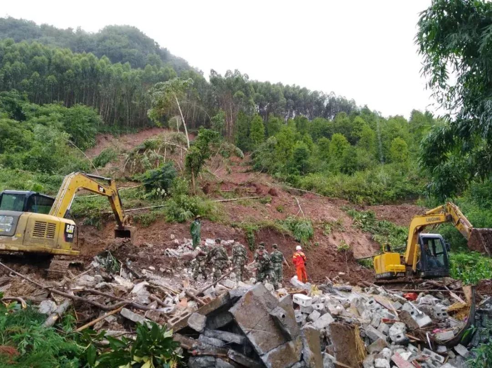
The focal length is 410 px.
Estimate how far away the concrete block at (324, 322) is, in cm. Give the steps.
Edge pixels: (315, 327), (331, 315)
Actual span ≈ 30.5 cm
Span in pixels = √((331 − 315)² + (327 − 315)²) = 20 px
Distance = focal length × actual span / span in pixels = 410 × 30.5 / 20 = 625.2 cm
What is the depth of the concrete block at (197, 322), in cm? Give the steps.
Edge pixels: (187, 319), (205, 326)
Actual span ≈ 26.4 cm
Span in pixels = √((205 − 187)² + (326 − 319)²) = 19 px
Distance = focal length × actual span / span in pixels = 410 × 26.4 / 19 = 569.7 cm
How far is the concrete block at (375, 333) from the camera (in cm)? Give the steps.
Edge pixels: (365, 327), (385, 342)
Actual span ≈ 38.0 cm
Span in pixels = √((385 − 365)² + (342 − 327)²) = 25 px
Distance = focal length × actual span / span in pixels = 410 × 38.0 / 25 = 623.2 cm
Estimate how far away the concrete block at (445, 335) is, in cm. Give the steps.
Edge pixels: (434, 336), (454, 334)
Actual span ≈ 30.8 cm
Span in pixels = √((454 − 434)² + (336 − 334)²) = 20 px
Distance = focal length × actual span / span in pixels = 410 × 30.8 / 20 = 631.4 cm
